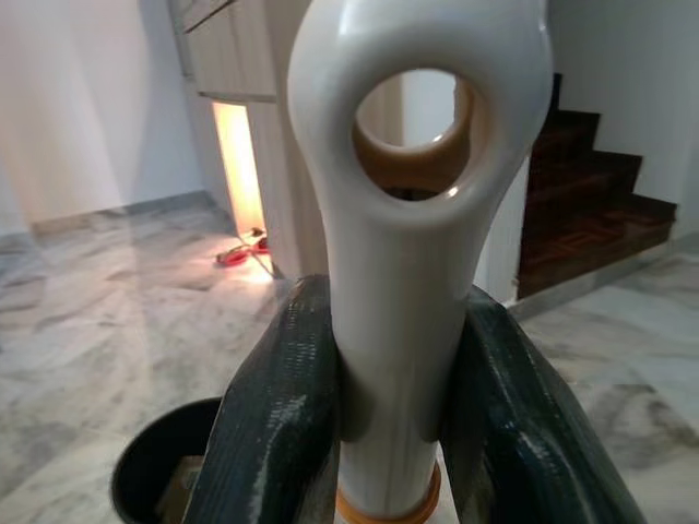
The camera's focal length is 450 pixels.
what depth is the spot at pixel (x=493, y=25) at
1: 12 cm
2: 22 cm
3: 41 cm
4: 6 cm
4
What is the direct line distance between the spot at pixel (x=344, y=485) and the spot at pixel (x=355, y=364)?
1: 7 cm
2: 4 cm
2
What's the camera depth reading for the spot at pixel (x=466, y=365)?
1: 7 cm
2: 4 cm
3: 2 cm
1
